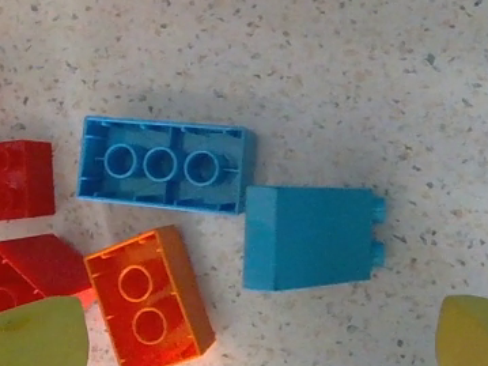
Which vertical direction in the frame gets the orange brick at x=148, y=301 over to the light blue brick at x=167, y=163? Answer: Up
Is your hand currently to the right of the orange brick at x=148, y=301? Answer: Yep
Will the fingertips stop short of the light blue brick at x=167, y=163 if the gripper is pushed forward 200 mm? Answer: Nope
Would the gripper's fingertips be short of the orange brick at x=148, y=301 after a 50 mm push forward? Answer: Yep
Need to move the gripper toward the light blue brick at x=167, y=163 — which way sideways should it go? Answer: Left
